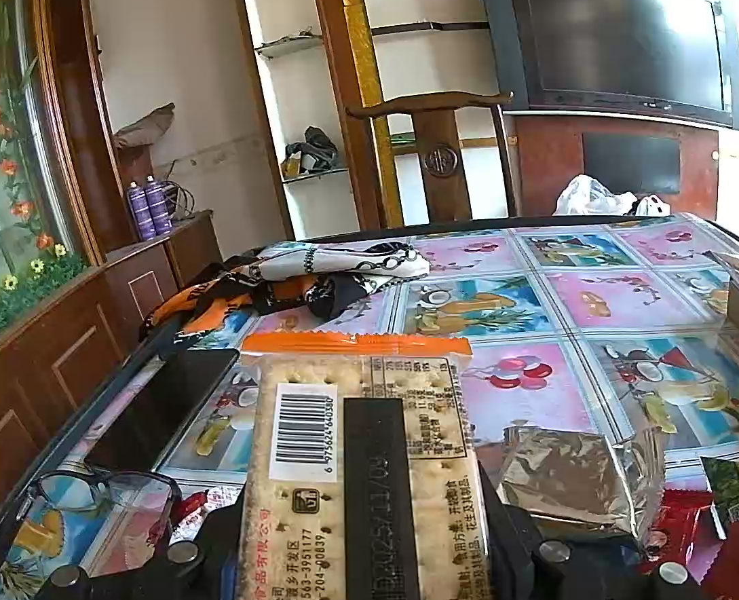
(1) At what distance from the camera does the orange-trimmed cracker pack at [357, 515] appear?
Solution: around 3.1in
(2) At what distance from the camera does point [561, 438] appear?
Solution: around 7.2in
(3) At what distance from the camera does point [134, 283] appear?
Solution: around 49.5in
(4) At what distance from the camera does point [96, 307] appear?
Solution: around 44.0in
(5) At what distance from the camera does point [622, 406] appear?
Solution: around 8.8in
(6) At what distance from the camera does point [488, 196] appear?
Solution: around 63.2in
